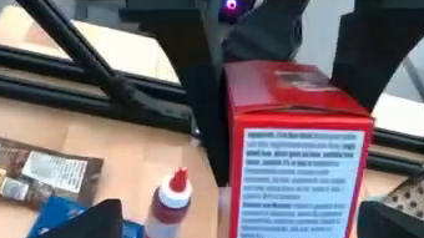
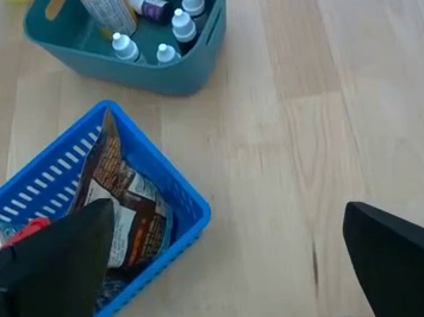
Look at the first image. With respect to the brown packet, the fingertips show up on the right side of the frame.
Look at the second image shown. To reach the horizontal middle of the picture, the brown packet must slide right.
